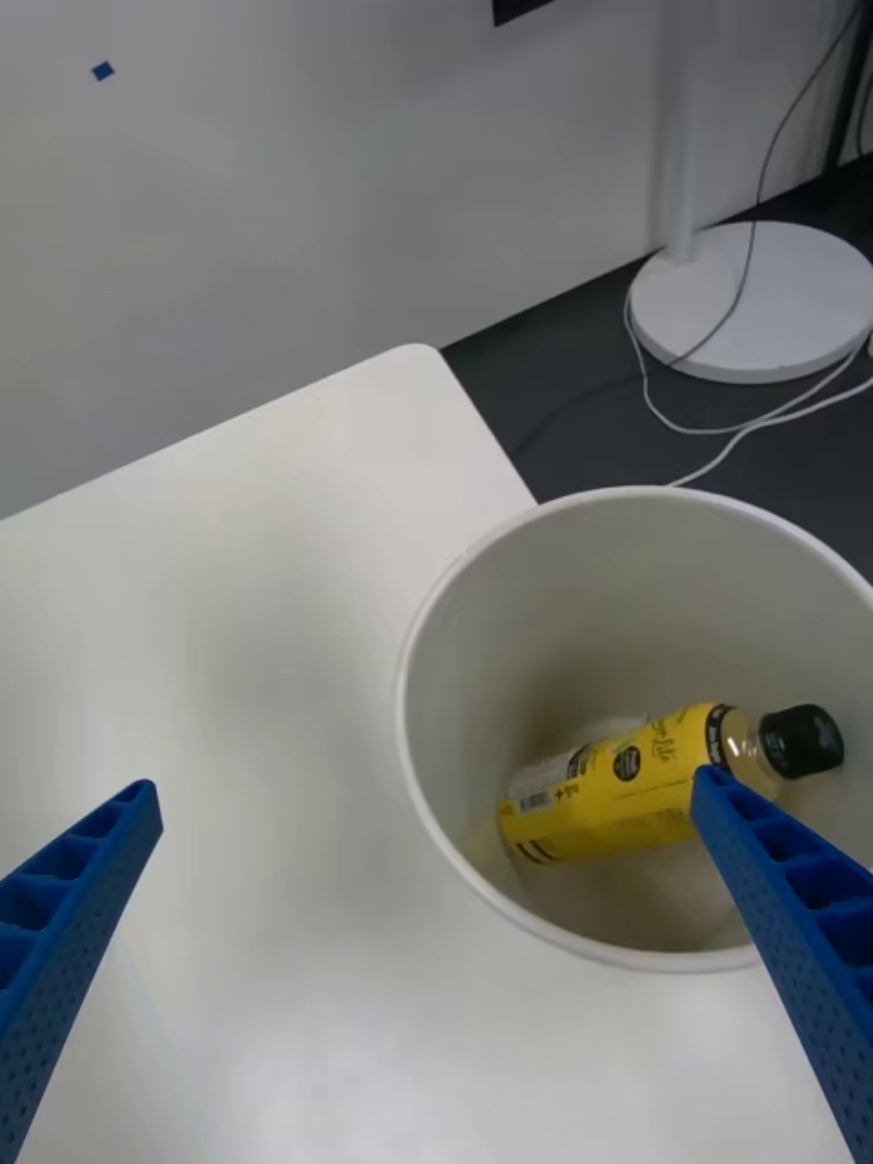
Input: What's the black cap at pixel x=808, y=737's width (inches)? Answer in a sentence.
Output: A grasp on the black cap at pixel x=808, y=737 requires a jaw opening of about 1.3in.
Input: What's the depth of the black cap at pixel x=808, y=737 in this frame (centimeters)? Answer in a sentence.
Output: The camera sees the black cap at pixel x=808, y=737 at a depth of 31.6cm.
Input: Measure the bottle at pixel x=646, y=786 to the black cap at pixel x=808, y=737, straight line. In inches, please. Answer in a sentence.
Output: The real-world distance between the bottle at pixel x=646, y=786 and the black cap at pixel x=808, y=737 is approximately 3.2in.
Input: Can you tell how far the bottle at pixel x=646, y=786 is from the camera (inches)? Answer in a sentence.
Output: The camera sees the bottle at pixel x=646, y=786 at a depth of 14.2in.
